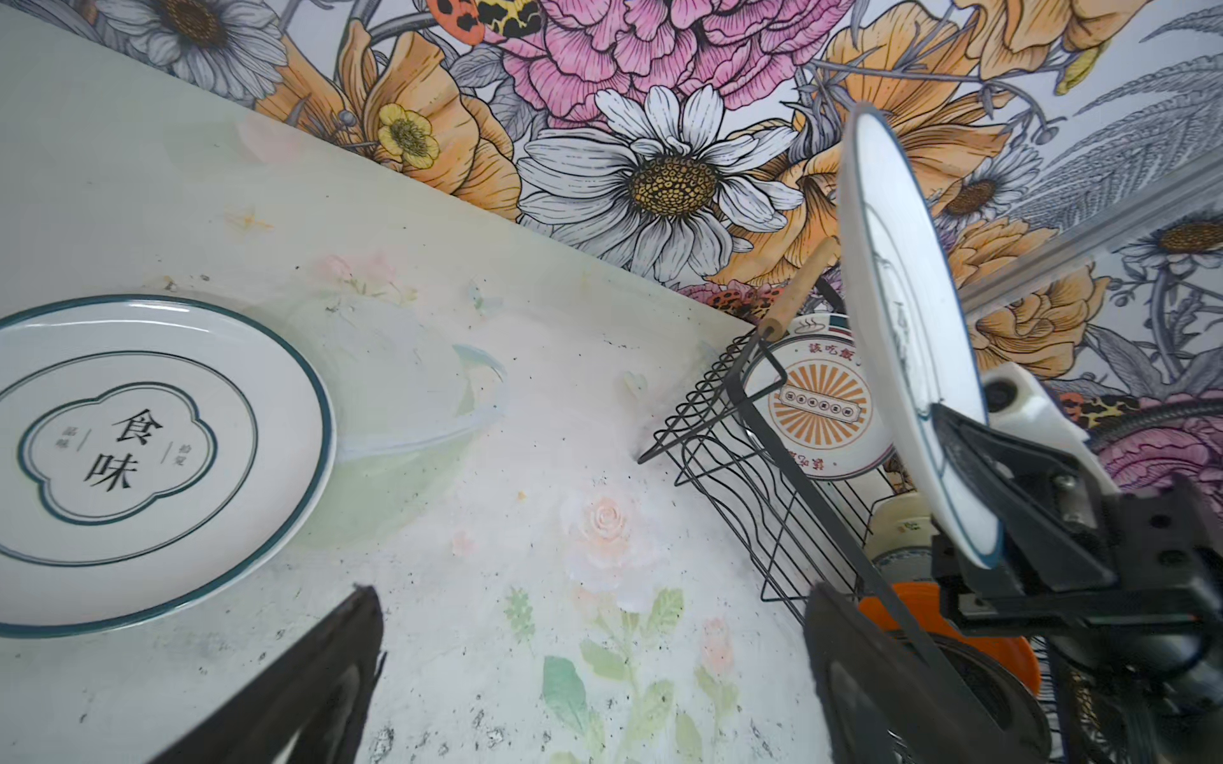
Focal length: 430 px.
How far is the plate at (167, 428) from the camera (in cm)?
25.1
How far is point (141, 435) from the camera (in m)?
0.250
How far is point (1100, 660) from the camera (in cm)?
19.5
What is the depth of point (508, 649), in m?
0.311
